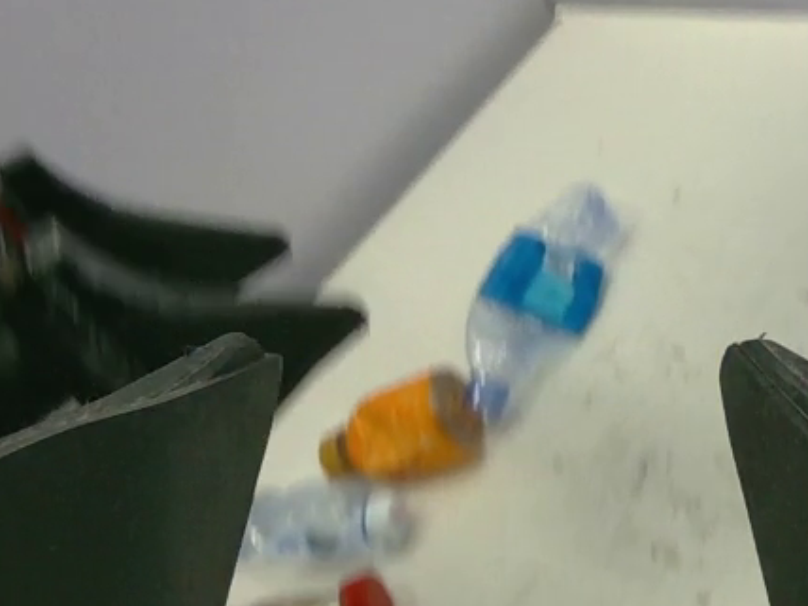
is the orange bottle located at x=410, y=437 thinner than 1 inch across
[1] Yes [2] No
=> 2
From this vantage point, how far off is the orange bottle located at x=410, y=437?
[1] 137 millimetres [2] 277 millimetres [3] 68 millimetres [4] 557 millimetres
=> 4
